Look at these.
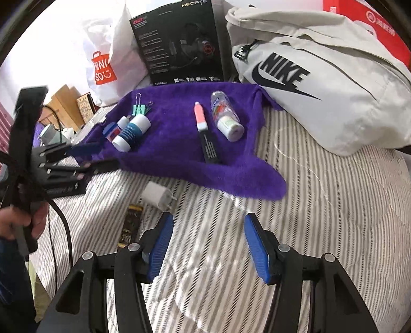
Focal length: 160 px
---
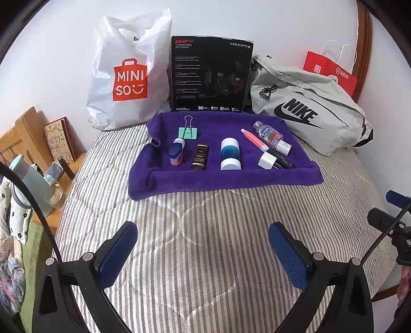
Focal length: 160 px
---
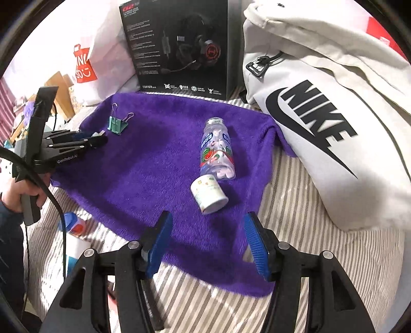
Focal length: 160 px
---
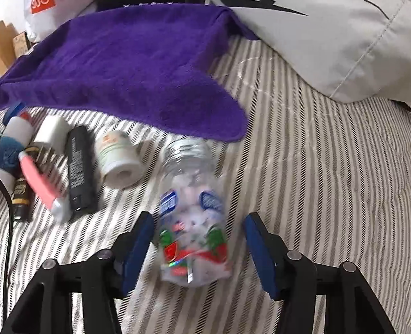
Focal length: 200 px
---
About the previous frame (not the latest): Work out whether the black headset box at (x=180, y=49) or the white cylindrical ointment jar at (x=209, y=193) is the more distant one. black headset box
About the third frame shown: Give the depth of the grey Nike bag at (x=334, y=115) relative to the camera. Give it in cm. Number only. 10.8
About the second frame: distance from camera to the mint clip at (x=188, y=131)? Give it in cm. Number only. 34.4
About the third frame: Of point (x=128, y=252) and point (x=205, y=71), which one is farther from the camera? point (x=205, y=71)
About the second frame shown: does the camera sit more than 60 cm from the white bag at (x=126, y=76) no
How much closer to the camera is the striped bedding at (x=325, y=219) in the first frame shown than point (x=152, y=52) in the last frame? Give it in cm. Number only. 5.4
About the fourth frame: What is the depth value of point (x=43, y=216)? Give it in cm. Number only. 11.9
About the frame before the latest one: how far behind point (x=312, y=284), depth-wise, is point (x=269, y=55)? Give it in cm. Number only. 11.3
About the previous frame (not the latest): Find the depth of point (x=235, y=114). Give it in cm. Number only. 20.9
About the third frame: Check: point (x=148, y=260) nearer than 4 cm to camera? no
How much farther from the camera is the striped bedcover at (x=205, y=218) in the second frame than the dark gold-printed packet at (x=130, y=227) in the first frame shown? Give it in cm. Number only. 5.3
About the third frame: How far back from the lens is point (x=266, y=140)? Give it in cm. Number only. 17.9
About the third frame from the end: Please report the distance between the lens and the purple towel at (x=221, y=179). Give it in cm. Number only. 25.3
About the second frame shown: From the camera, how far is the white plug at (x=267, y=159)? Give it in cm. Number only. 28.4
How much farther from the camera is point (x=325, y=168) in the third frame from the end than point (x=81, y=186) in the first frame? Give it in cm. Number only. 19.1
